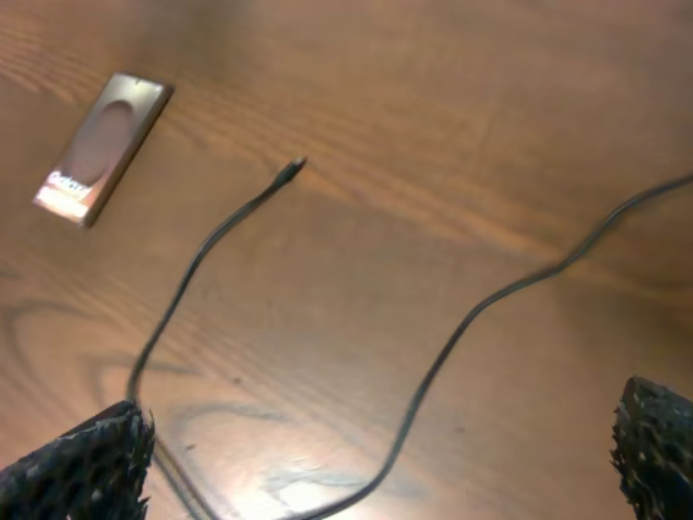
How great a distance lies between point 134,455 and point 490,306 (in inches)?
11.47

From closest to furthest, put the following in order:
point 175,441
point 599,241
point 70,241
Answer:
point 599,241 → point 175,441 → point 70,241

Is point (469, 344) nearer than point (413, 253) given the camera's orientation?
Yes

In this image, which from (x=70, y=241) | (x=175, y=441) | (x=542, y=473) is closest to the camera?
(x=542, y=473)

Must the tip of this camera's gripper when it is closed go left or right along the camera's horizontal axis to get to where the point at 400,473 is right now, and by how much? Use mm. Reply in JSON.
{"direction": "right", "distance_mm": 34}

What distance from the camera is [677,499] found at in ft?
0.259

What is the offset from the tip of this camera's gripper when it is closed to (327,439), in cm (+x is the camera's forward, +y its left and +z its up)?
(24.9, 1.8, -9.7)

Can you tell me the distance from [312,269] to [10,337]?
0.291 meters

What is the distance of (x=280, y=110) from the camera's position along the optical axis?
445 millimetres

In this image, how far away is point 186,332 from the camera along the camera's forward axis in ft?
1.304

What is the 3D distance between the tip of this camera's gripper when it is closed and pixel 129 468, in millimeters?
46

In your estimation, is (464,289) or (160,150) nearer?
(464,289)

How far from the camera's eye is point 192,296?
0.406 metres

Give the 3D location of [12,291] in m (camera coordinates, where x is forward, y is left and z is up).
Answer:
(0.456, 0.316, -0.029)

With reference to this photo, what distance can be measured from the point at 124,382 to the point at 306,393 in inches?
6.29

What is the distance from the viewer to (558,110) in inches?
14.91

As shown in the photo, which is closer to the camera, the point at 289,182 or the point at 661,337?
the point at 661,337

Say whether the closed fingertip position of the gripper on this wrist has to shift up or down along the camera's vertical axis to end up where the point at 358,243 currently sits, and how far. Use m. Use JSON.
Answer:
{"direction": "up", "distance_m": 0.048}

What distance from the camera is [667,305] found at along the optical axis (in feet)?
1.031

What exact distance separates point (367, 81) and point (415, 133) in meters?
0.075

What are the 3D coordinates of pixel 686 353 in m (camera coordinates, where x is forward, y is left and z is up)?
(0.303, -0.229, -0.063)

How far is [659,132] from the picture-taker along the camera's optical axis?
353mm

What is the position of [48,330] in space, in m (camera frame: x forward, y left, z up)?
(0.432, 0.268, -0.063)

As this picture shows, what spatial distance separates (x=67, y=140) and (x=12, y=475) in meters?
0.523

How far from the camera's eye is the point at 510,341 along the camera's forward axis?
1.092 feet

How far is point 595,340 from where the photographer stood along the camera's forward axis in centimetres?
31.9

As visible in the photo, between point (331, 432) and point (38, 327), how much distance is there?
0.291 metres
